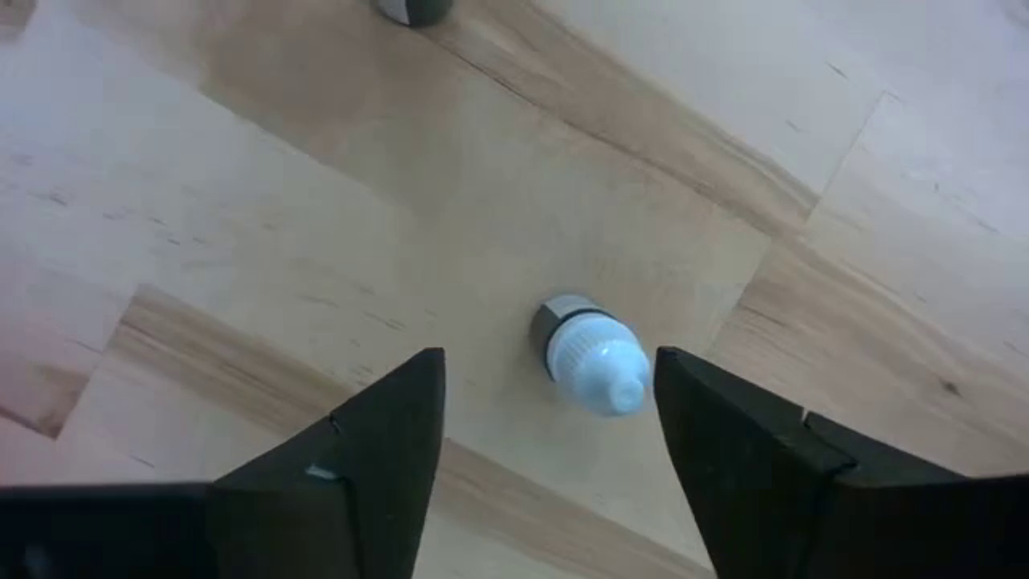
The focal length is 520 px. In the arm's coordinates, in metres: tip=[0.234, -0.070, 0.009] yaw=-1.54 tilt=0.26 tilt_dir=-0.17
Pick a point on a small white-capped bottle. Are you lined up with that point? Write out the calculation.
Small white-capped bottle: at (589, 353)
Where the gripper would land: (564, 379)
Gap right in the image ≈ 0.003 m
Gap up in the image ≈ 0.009 m
Image right, in the arm's axes = (cos(yaw), sin(yaw)) = (cos(-1.54), sin(-1.54)) = (0.031, -1.000)
Image up, in the arm's axes = (-sin(yaw), cos(yaw)) = (1.000, 0.031)
Move = gap right × image right + gap up × image up = 0.003 × (0.031, -1.000) + 0.009 × (1.000, 0.031) = (0.009, -0.003) m
Target = tip + move = (0.234, -0.070) + (0.009, -0.003) = (0.243, -0.073) m
Length of the move = √(0.009² + (-0.003)²) = 0.009 m
Lined up (within 0.02 m)? 0.009 < 0.02, so yes
